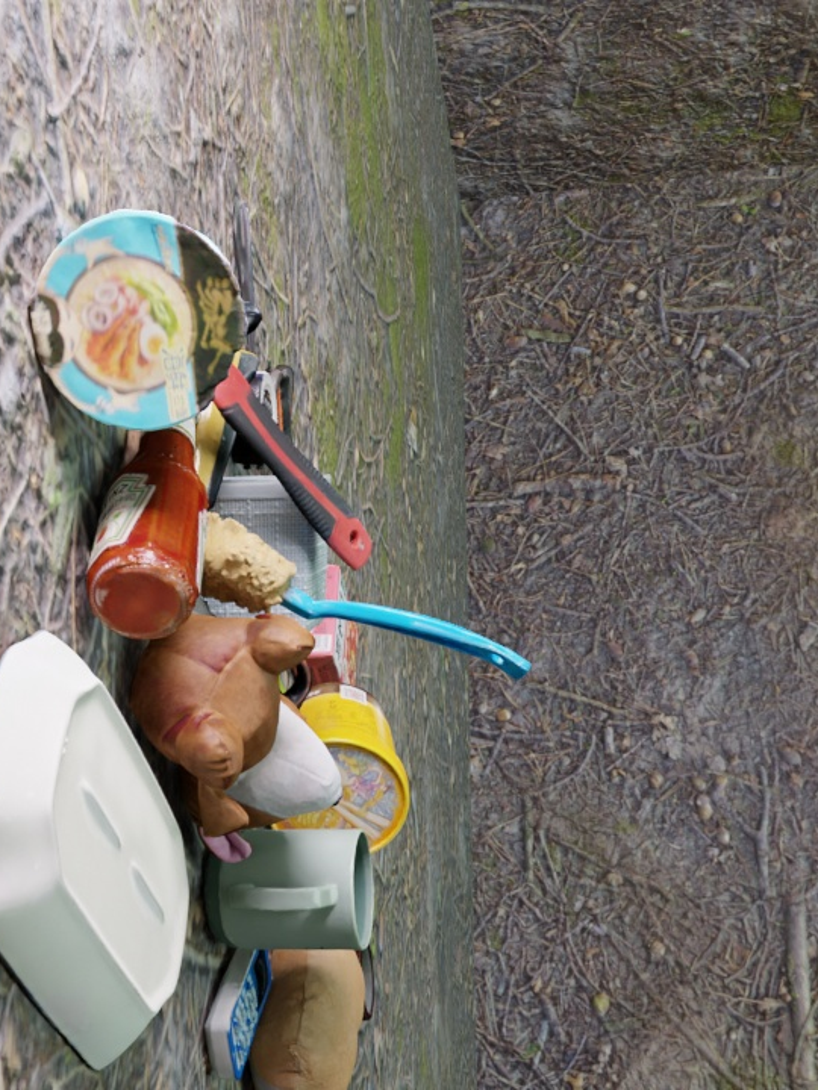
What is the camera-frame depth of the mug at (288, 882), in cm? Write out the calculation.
Edge pixels: (201, 889), (374, 889)
True span across the view ≈ 11.8 cm
Span in pixels = 374 − 201 = 173 px
Focal length ≈ 1390 px
Distance = focal length × true span ÷ span in pixels = 1390 × 11.8 ÷ 173 = 94.8 cm
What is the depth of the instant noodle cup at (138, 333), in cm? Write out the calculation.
Edge pixels: (138, 209), (138, 431)
True span across the view ≈ 12.0 cm
Span in pixels = 431 − 209 = 222 px
Distance = focal length × true span ÷ span in pixels = 1390 × 12.0 ÷ 222 = 75.1 cm
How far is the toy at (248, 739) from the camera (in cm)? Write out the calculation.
Edge pixels: (191, 614), (300, 813)
True span across the view ≈ 14.3 cm
Span in pixels = √((300 − 191)² + (813 − 614)²) = 227 px
Distance = focal length × true span ÷ span in pixels = 1390 × 14.3 ÷ 227 = 87.6 cm
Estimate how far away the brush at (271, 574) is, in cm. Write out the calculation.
Edge pixels: (202, 551), (529, 670)
True span across the view ≈ 22.4 cm
Span in pixels = √((529 − 202)² + (670 − 551)²) = 348 px
Distance = focal length × true span ÷ span in pixels = 1390 × 22.4 ÷ 348 = 89.5 cm
